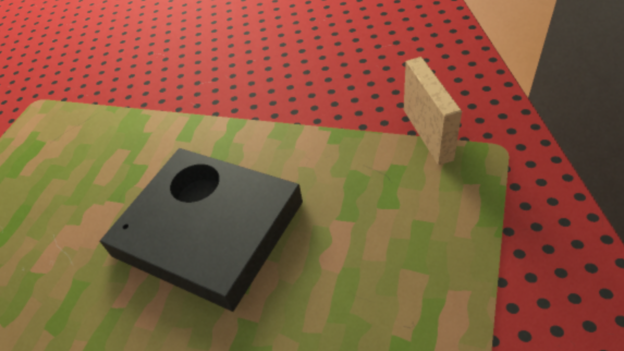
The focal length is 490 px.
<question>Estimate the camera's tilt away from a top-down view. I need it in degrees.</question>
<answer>43°</answer>
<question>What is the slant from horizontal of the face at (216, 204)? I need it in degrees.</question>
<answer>0°</answer>
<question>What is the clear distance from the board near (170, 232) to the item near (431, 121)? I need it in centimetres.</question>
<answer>9.1 cm</answer>
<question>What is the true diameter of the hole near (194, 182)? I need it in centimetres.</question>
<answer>3.4 cm</answer>
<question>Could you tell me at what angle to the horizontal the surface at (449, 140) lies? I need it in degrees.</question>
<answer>90°</answer>
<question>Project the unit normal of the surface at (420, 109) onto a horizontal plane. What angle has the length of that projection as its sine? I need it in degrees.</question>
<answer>90°</answer>
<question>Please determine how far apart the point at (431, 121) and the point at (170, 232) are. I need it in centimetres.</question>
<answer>17.7 cm</answer>
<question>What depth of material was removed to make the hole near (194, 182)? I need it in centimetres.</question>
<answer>1.5 cm</answer>
